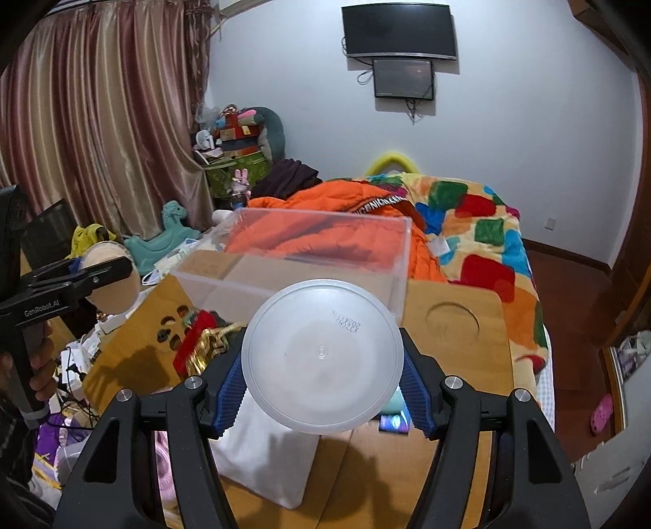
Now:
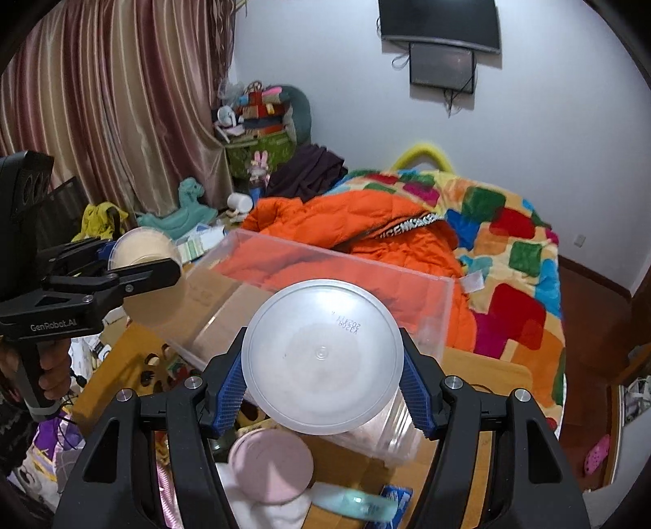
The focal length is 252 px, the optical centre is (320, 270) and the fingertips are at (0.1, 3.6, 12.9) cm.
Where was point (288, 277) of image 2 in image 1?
[283, 250]
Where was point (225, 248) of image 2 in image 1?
[224, 230]
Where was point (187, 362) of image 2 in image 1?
[204, 311]
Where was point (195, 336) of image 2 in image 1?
[207, 297]
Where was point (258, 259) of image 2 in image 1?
[256, 237]
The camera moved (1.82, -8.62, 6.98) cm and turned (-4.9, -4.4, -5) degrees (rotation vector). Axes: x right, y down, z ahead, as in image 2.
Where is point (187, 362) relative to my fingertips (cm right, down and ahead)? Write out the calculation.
Same point in image 1: (204, 311)
Lens distortion: too large to triangulate
Depth by eye ≈ 23.5 cm
Right of the camera ≈ -14.5 cm
Down from the camera ≈ 10.1 cm
From the fingertips = (right, down, depth) − fingertips = (-14.5, 10.1, 23.5) − (0.1, 3.6, 12.9) = (-14.6, 6.5, 10.6) cm
Between the fingers? no
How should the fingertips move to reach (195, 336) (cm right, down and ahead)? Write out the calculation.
Same point in image 1: (207, 297)
Lens distortion: too large to triangulate
Depth by eye ≈ 27.6 cm
Right of the camera ≈ -15.4 cm
Down from the camera ≈ 8.2 cm
From the fingertips = (right, down, depth) − fingertips = (-15.4, 8.2, 27.6) − (0.1, 3.6, 12.9) = (-15.5, 4.6, 14.7) cm
Between the fingers? no
